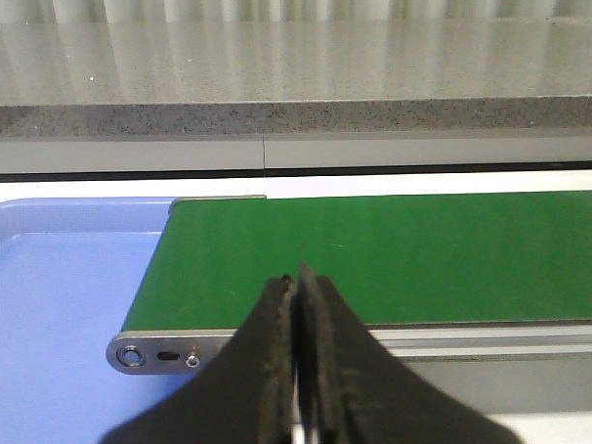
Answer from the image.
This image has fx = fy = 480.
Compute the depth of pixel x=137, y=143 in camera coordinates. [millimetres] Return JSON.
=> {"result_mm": 565}
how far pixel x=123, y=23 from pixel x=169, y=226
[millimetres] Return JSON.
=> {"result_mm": 792}
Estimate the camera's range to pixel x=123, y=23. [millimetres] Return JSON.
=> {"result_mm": 984}
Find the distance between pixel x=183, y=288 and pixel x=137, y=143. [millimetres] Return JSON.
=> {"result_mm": 320}
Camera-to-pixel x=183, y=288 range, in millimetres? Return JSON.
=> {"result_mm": 298}
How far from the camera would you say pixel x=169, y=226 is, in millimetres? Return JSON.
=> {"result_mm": 360}
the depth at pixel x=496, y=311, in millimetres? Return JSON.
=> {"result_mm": 277}
